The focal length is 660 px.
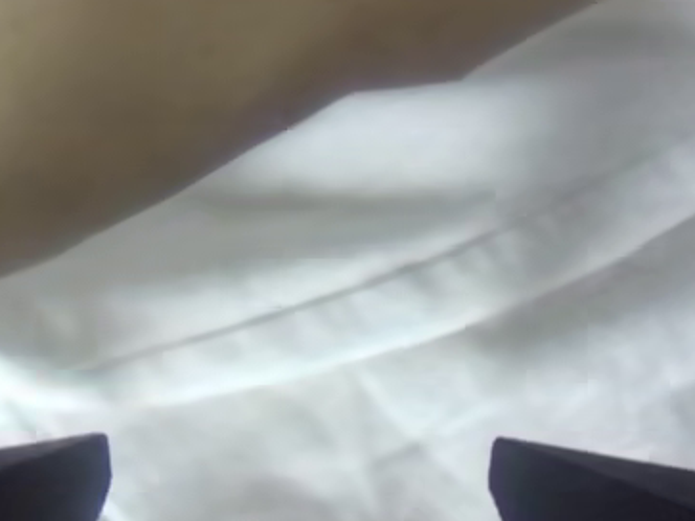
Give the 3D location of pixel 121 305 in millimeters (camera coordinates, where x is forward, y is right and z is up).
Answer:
(131, -47, -9)

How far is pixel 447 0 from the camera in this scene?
6.57 inches

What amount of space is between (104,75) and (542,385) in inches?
4.94

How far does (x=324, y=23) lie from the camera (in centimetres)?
16.0

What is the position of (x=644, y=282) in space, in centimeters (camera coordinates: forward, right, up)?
(14.7, 7.1, -0.5)

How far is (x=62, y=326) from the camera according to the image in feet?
0.422

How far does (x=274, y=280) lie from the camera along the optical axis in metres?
0.137

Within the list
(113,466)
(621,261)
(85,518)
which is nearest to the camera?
(85,518)

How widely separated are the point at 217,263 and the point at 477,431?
65 mm

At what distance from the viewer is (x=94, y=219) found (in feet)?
0.463

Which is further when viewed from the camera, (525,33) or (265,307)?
(525,33)

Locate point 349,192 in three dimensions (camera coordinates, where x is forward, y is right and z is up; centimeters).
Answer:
(14.4, 0.0, 1.5)

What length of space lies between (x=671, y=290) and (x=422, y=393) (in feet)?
0.224

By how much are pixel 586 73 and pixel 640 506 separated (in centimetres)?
12.6

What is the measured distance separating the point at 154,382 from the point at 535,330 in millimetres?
82

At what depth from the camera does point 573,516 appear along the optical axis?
83mm

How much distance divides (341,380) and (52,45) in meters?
0.110

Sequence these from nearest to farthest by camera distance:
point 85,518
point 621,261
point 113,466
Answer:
point 85,518
point 113,466
point 621,261

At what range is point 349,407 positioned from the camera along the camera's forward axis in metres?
0.131

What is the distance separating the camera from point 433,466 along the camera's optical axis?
0.130 metres

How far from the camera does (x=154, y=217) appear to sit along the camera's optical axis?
0.457ft

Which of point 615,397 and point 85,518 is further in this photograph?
point 615,397
